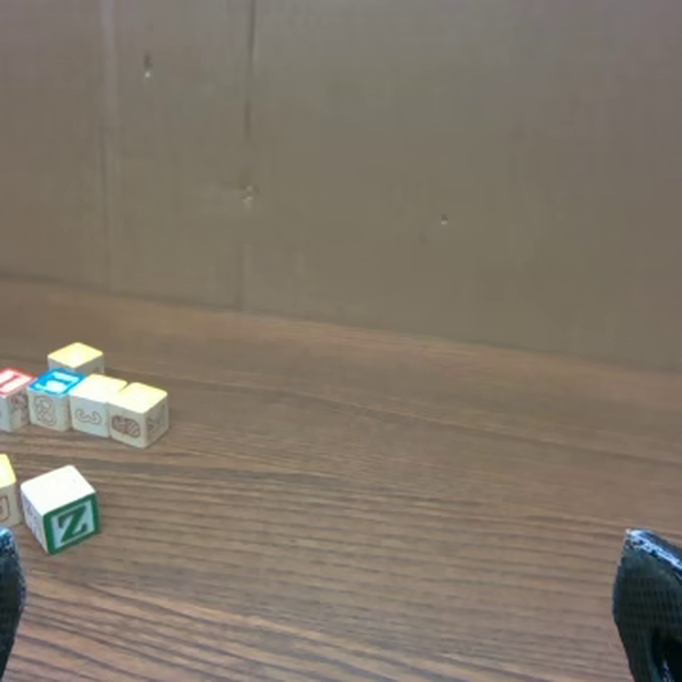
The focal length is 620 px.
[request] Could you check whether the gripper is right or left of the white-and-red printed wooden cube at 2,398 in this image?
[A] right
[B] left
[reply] [A] right
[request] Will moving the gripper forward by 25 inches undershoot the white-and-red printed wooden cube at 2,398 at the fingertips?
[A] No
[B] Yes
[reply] [A] No
